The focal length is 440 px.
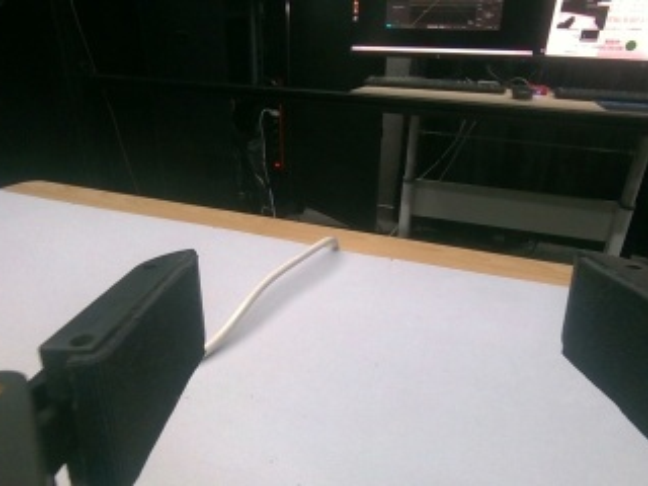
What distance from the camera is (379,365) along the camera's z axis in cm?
27.1

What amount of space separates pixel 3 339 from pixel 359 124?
1775mm

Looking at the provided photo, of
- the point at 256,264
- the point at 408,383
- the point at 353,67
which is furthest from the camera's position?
the point at 353,67

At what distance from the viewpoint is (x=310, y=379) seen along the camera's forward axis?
257 millimetres

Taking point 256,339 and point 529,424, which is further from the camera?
point 256,339

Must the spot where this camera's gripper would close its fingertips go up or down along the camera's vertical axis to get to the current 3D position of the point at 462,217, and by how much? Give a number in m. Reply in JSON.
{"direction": "up", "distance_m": 0.093}

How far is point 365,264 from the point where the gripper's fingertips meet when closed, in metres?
0.281

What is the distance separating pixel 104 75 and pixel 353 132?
1.011 m

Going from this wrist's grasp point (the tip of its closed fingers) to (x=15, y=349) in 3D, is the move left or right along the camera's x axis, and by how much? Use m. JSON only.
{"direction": "left", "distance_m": 0.199}

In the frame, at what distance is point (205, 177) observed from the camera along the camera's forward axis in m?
1.685

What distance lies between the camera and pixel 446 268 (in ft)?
1.294

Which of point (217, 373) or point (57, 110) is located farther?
point (57, 110)

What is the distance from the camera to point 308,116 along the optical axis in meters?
2.025

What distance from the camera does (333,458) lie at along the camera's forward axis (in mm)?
209

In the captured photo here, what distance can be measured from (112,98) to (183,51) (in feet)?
0.924

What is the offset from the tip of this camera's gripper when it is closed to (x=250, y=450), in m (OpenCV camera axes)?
(-0.047, 0.093, 0.100)

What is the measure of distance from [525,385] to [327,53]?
1902mm

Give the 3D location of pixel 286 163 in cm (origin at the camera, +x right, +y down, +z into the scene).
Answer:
(-18.1, -39.1, 215.7)

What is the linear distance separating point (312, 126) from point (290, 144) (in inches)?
6.11

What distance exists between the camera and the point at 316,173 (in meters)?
2.113

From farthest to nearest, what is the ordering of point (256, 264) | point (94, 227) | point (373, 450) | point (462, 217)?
point (462, 217)
point (94, 227)
point (256, 264)
point (373, 450)

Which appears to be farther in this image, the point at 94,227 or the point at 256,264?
the point at 94,227

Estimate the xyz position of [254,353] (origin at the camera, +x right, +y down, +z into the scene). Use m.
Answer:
(-0.044, 0.069, 0.277)

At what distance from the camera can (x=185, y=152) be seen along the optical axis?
1.608 m

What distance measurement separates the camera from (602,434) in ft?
0.742

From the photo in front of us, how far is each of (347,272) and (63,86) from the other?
1299mm

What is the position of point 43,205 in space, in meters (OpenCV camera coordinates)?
(-0.311, -0.042, 0.493)
